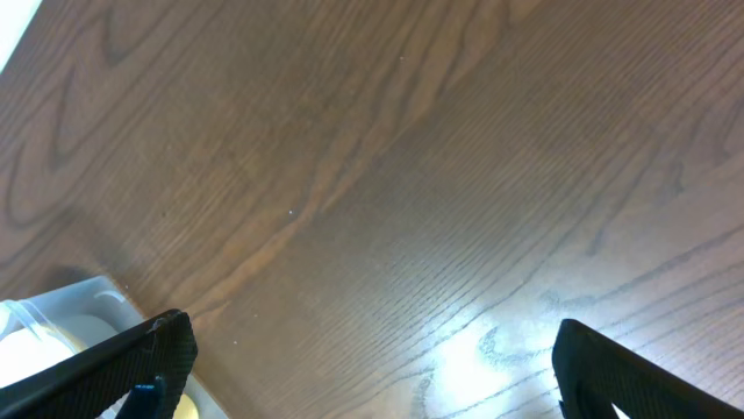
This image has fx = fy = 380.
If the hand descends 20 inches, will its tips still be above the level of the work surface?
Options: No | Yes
No
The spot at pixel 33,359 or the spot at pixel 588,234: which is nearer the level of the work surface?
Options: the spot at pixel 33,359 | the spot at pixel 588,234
the spot at pixel 588,234
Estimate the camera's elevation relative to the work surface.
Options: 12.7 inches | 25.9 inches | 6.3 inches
12.7 inches
